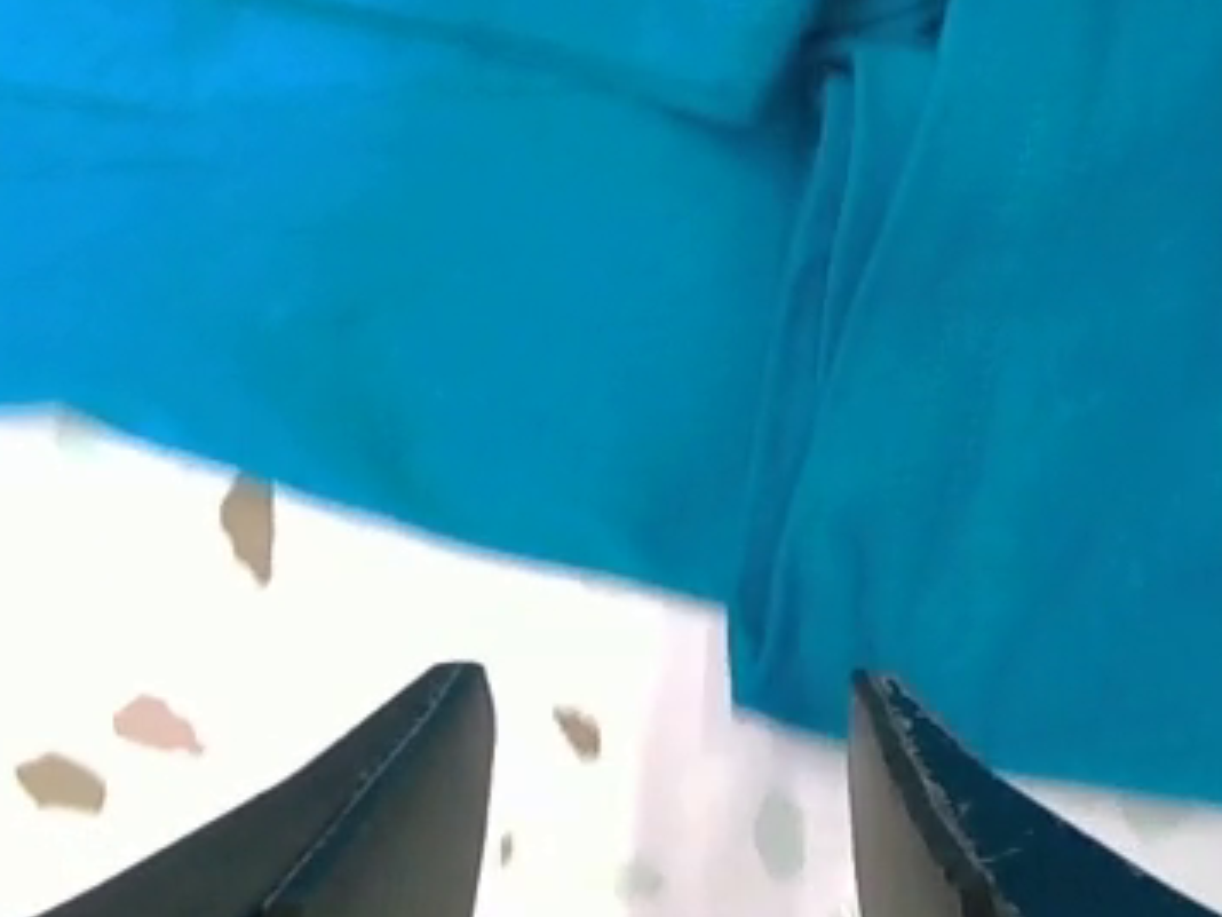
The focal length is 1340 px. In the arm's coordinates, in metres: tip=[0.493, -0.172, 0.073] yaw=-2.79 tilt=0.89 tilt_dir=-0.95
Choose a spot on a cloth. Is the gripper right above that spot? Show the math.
Cloth: at (1079, 180)
Going straight down, the gripper lands at: (778, 646)
Offset right in the image ≈ 0.042 m
Offset up in the image ≈ 0.065 m
Image right, in the arm's axes = (cos(yaw), sin(yaw)) = (cos(-2.79), sin(-2.79)) = (-0.939, -0.344)
Image up, in the arm's axes = (-sin(yaw), cos(yaw)) = (0.344, -0.939)
Move = offset right · image right + offset up · image up = 0.042 · (-0.939, -0.344) + 0.065 · (0.344, -0.939) = (-0.017, -0.075) m
Target = tip + move = (0.493, -0.172) + (-0.017, -0.075) = (0.476, -0.247) m
Length of the move = √((-0.017)² + (-0.075)²) = 0.077 m
Lined up (within 0.02 m)? 0.077 ≥ 0.02, so no
